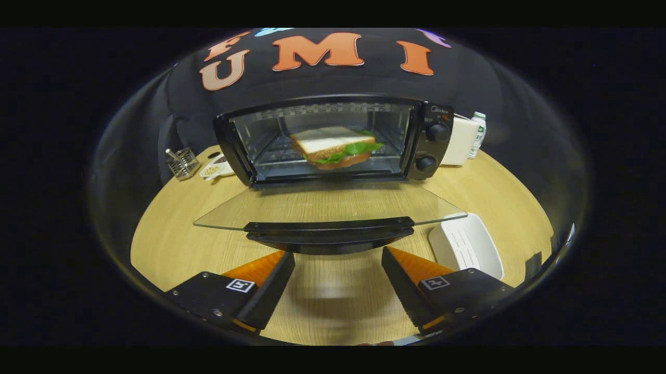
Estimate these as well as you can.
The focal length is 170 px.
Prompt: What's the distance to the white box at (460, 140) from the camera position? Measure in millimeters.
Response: Maybe 294 millimeters.

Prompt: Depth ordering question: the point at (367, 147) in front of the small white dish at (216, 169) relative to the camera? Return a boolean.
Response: True

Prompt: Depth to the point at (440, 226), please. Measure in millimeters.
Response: Estimated at 186 millimeters.

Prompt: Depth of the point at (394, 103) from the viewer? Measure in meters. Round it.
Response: 0.19 meters from the camera.

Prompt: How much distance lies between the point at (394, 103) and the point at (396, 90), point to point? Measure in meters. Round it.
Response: Roughly 0.55 meters in a straight line.

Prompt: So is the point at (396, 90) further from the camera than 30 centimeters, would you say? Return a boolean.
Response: True

